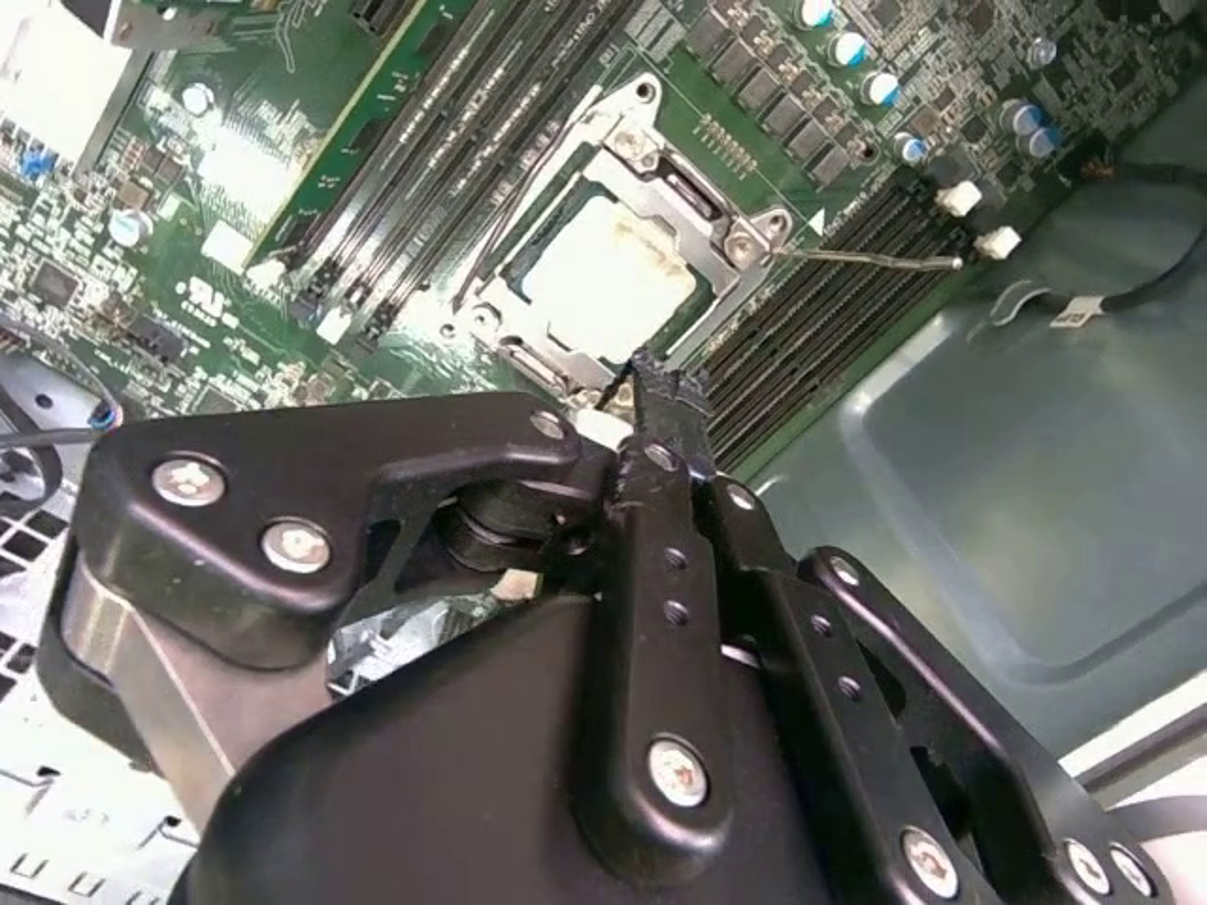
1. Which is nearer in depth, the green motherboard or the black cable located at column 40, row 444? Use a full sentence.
Of the green motherboard and the black cable located at column 40, row 444, the lower depth value goes to the green motherboard.
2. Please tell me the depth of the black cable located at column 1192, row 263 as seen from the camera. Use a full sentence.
The range from the camera to the black cable located at column 1192, row 263 is 184 mm.
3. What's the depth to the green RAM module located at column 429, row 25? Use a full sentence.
The green RAM module located at column 429, row 25 sits 180 mm from the camera.
